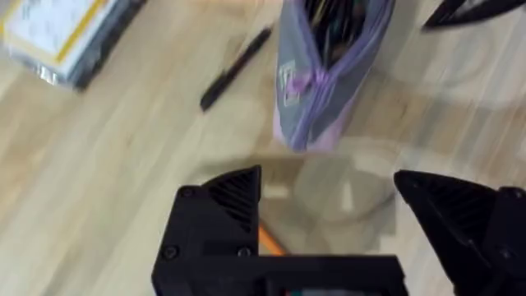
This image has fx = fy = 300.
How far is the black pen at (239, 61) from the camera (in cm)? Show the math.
Real span ≈ 12.6 cm
Edges: (201, 106), (269, 27)
Span in pixels = √((269 − 201)² + (106 − 27)²) = 104 px
Depth = focal length × real span ÷ span in pixels = 300 × 12.6 ÷ 104 = 36.3 cm
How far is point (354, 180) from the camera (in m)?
0.34
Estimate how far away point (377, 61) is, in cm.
35.8
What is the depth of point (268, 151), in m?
0.35
